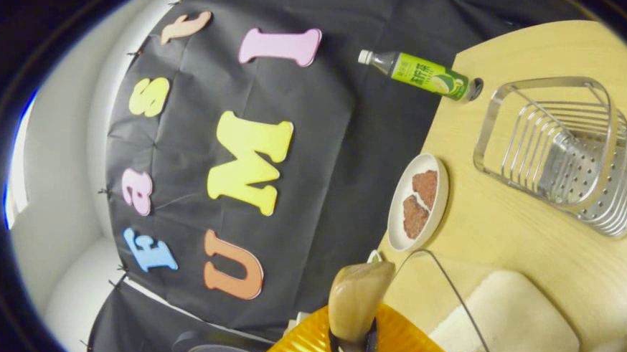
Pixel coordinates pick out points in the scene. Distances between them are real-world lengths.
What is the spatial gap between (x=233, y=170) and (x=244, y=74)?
0.41 metres

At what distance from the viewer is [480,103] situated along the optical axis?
30.4 cm

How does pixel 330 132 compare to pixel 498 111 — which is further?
pixel 330 132

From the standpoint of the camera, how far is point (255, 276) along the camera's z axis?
0.86m

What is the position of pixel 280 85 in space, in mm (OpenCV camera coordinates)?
(-122, -352, 732)

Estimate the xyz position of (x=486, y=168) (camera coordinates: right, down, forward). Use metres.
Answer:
(0.231, -0.022, 0.251)

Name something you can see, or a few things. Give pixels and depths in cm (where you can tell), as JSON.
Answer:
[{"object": "wooden spoon", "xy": [356, 296], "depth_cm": 8.5}, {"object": "wire chopstick holder", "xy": [562, 156]}, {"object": "green bottle", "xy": [422, 72], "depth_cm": 33.1}]

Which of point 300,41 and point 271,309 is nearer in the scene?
point 300,41

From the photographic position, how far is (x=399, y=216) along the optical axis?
489 mm

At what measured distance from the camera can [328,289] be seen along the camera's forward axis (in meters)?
0.80

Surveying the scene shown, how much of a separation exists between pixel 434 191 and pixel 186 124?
91.0 cm

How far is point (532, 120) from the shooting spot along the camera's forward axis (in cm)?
17.4

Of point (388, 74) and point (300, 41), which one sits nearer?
point (388, 74)

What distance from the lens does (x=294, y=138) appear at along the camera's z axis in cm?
77.7

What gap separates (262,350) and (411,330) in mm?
384

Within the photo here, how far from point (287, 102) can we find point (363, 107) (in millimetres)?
251

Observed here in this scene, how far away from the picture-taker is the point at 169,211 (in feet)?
2.98

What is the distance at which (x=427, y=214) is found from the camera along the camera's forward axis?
1.236 ft
